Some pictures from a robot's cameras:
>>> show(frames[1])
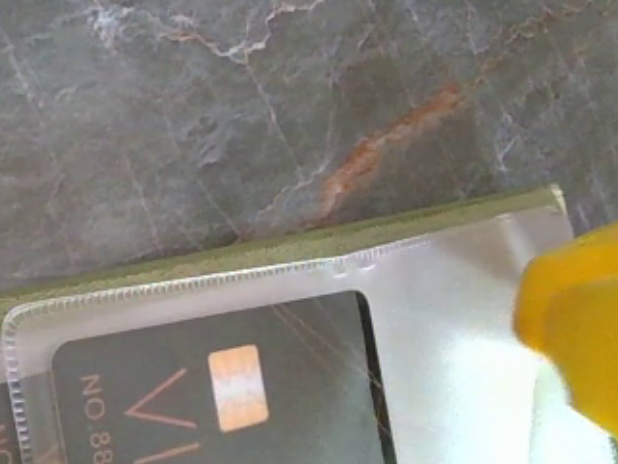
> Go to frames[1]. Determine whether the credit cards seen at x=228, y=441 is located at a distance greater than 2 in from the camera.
yes
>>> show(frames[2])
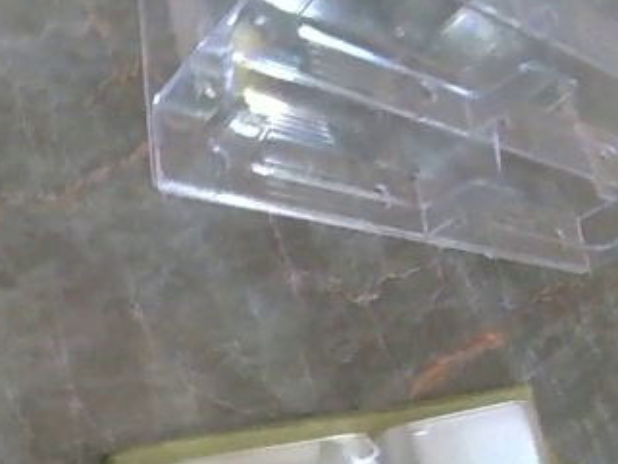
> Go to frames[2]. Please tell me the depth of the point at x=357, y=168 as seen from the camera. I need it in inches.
9.2 in
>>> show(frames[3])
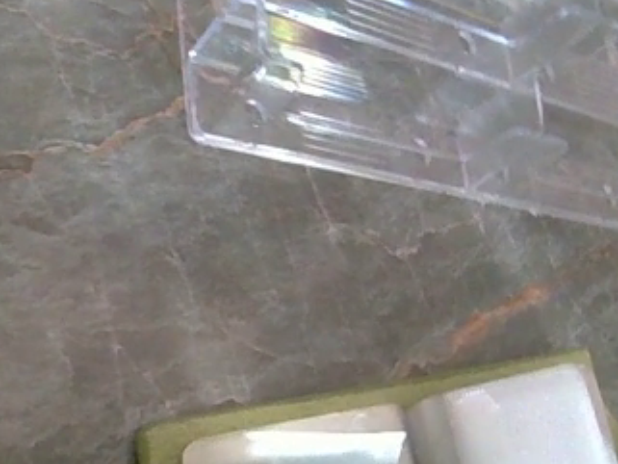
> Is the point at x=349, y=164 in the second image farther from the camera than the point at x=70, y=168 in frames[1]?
yes
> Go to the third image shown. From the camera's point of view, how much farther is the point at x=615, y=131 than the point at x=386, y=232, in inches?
4.0 in
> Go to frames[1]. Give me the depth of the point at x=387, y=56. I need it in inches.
6.2 in
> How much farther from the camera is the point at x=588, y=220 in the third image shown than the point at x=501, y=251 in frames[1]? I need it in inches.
5.2 in
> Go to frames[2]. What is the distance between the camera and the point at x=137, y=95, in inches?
7.4 in
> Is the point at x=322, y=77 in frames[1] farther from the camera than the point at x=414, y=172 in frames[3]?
no
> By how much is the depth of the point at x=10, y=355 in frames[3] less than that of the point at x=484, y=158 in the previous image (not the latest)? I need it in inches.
3.8 in
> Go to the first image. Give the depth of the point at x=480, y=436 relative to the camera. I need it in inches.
5.6 in
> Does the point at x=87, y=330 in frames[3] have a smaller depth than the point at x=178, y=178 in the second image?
yes
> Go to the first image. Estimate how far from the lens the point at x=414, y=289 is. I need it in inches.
5.3 in
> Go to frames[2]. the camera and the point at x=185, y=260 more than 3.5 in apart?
yes
